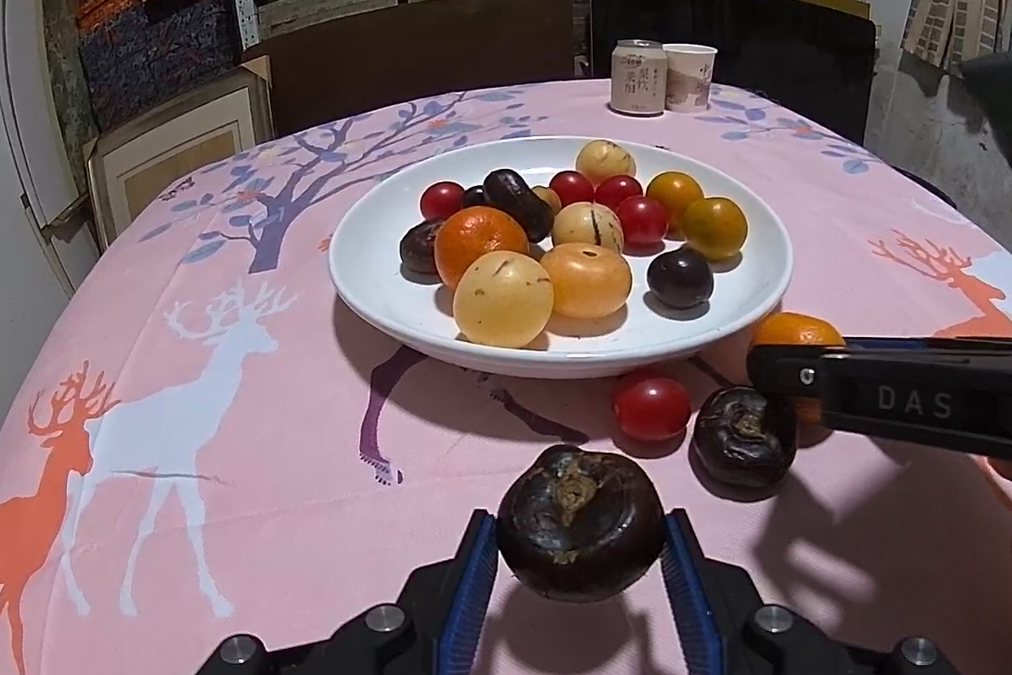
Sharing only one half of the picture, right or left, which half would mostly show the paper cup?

right

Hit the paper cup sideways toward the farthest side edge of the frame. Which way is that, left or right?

left

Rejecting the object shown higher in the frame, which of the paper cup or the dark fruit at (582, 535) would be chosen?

the dark fruit

